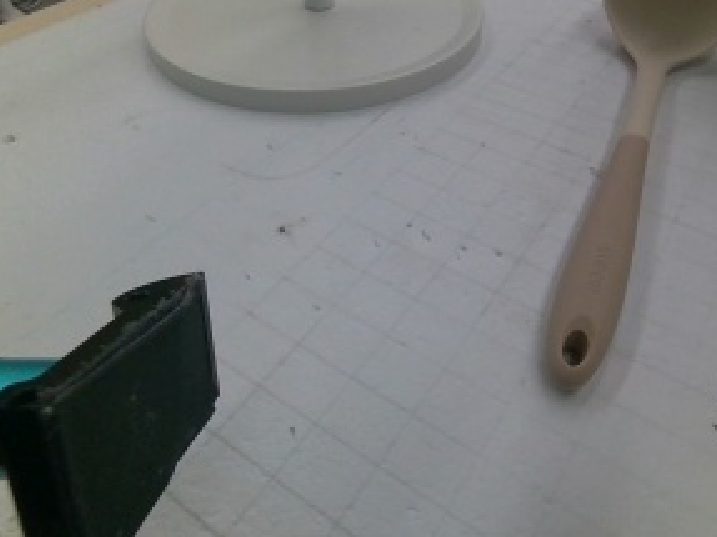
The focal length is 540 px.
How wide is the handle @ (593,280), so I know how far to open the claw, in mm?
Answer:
22 mm
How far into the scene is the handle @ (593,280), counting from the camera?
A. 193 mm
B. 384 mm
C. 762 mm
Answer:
A. 193 mm
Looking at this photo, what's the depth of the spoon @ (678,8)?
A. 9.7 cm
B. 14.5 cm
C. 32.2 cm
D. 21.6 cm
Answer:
C. 32.2 cm
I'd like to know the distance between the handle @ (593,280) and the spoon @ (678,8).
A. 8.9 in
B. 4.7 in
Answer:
A. 8.9 in
